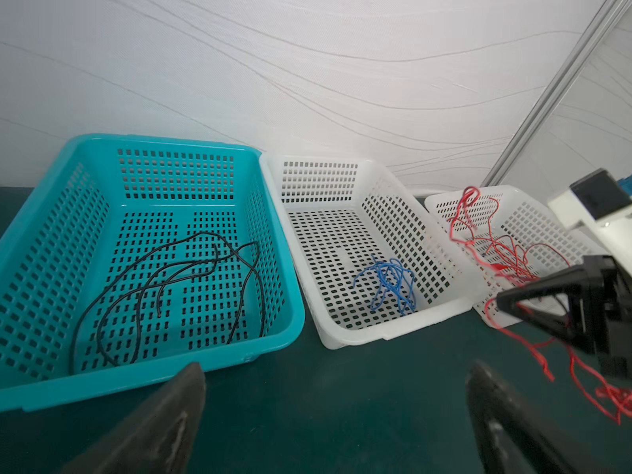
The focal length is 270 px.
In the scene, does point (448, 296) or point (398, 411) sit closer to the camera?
point (398, 411)

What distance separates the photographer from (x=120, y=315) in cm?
34.2

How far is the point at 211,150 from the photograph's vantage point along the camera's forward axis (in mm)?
459

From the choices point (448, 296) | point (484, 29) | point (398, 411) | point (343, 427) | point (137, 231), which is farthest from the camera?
point (484, 29)

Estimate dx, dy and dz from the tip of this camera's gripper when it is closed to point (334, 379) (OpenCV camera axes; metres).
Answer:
(0.019, 0.120, 0.245)

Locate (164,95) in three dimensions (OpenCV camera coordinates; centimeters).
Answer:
(-23.4, -20.6, 42.4)

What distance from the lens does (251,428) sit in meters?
0.29

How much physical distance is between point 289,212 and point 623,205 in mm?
447

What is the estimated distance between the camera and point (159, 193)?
0.47 m

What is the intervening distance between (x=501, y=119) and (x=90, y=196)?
84.4cm

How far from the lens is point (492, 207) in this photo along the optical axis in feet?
2.06

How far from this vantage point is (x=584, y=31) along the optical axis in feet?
1.71

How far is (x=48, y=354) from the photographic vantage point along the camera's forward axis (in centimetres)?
28.1

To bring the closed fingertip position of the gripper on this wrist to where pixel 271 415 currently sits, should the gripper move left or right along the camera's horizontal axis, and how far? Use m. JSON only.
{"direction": "left", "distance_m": 0.053}

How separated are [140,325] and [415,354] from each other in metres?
0.36

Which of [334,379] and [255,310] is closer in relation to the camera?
[334,379]

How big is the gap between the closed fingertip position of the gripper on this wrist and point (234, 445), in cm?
25.1

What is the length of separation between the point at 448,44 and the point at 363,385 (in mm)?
562

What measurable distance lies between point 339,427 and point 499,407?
279mm

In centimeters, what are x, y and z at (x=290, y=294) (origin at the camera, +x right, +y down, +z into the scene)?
(-2.5, 5.6, 28.6)

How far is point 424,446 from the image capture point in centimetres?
30.8

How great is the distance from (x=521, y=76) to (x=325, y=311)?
2.208 feet

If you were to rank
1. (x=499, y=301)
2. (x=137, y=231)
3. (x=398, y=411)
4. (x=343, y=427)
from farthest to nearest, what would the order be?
(x=137, y=231)
(x=398, y=411)
(x=343, y=427)
(x=499, y=301)

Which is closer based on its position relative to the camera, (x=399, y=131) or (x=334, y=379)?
(x=334, y=379)

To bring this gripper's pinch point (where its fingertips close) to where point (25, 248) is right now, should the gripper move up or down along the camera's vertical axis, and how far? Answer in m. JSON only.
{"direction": "up", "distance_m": 0.038}

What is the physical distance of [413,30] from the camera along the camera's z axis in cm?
43.8

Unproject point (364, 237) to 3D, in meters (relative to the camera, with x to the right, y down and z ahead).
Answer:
(0.100, -0.001, 0.531)
